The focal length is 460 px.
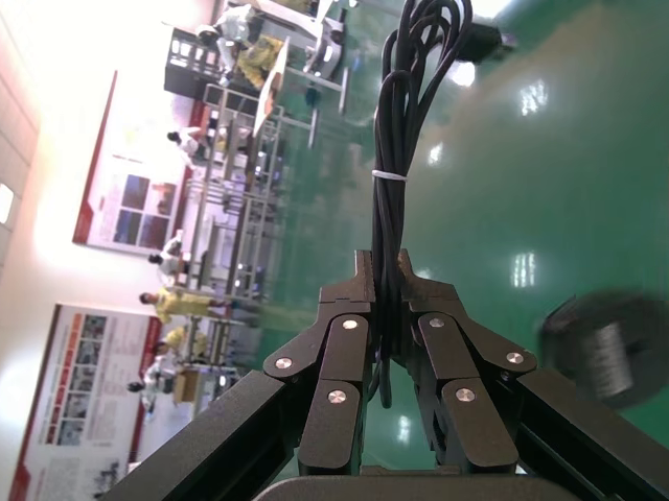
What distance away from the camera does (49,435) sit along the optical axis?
505.2cm

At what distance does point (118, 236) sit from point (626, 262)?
18.273 ft

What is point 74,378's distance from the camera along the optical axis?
201.97 inches

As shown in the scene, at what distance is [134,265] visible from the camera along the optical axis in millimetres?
5395

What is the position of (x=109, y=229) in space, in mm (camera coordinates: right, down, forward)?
(-2608, -248, 5359)

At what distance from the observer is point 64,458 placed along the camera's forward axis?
199.50 inches

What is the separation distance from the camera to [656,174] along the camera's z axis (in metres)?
0.624

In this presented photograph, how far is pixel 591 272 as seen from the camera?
2.312 ft

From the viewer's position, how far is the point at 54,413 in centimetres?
507.1

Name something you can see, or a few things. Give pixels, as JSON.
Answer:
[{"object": "mouse", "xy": [610, 347]}]

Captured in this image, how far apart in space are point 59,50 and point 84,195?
167.7 centimetres

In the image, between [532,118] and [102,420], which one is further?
[102,420]

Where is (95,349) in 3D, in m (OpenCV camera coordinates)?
(-2.689, 1.116, 5.191)

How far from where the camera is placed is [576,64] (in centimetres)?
82.2

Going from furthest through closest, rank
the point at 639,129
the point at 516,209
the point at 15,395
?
the point at 15,395
the point at 516,209
the point at 639,129

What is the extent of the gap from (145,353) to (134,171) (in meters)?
2.128

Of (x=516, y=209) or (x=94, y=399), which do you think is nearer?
(x=516, y=209)

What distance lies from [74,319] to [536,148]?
550.8cm
